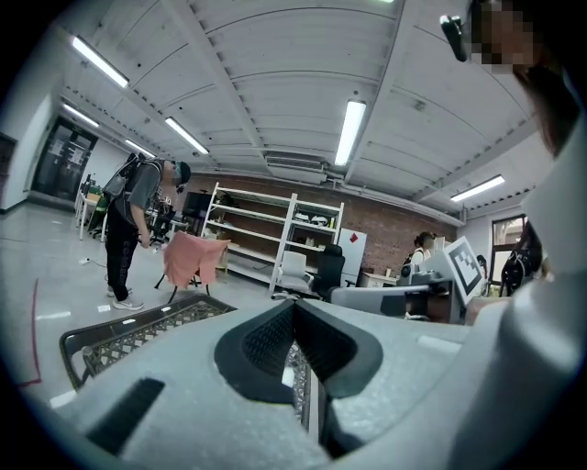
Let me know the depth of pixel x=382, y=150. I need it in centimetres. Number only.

203.3

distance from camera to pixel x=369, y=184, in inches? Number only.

129.0

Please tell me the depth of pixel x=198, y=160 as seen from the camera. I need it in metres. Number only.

3.774

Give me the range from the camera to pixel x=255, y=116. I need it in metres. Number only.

1.942

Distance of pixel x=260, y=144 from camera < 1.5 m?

No.

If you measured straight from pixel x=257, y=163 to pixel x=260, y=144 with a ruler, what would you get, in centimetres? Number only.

107.3

